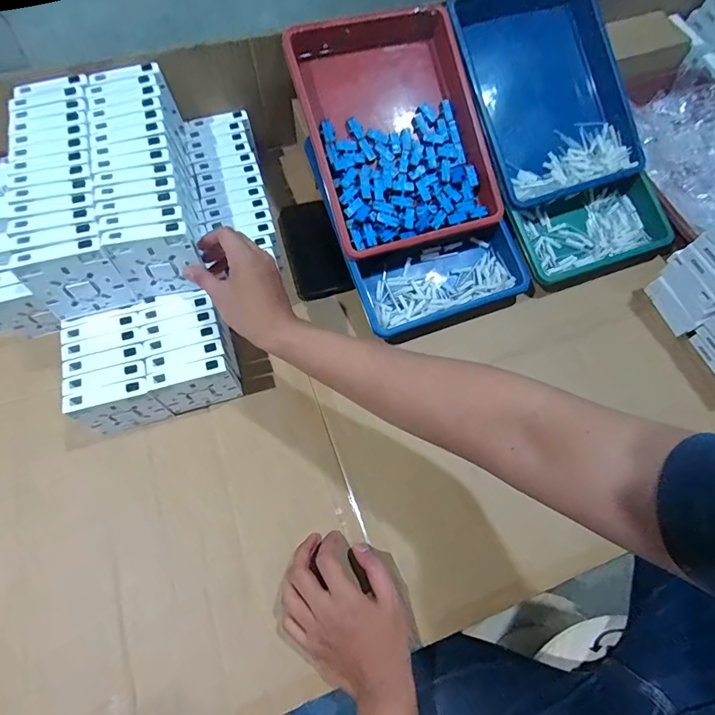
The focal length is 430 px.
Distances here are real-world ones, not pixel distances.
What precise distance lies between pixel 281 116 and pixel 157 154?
0.830 feet

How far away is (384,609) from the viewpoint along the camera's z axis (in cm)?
42.9

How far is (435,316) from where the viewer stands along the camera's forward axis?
1.946 feet

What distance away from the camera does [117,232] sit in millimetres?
453

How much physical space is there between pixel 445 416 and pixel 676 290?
1.434ft

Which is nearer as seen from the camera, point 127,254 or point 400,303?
point 127,254

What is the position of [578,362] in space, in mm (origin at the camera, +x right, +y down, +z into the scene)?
(330, 7, 622)

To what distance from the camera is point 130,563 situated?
49.0 cm

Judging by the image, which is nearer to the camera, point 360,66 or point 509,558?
point 509,558

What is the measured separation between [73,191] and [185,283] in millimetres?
144

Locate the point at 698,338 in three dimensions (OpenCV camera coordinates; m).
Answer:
(0.472, -0.026, 0.573)

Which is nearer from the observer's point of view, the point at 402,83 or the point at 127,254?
the point at 127,254

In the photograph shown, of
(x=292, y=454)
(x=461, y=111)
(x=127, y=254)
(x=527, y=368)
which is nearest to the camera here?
(x=127, y=254)

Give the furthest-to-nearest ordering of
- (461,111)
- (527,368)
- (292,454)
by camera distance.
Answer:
(527,368)
(461,111)
(292,454)

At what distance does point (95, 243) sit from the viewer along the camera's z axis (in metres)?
0.45

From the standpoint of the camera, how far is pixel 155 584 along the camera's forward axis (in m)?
0.48

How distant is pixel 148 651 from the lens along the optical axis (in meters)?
0.46

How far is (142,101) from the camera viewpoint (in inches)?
20.58

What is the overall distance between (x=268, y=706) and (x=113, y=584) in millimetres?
211

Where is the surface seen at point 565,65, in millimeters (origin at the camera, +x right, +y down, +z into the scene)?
(316, -442, 633)

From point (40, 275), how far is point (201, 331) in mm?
162

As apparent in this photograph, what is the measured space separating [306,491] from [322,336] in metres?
0.21

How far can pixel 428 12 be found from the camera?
1.919ft
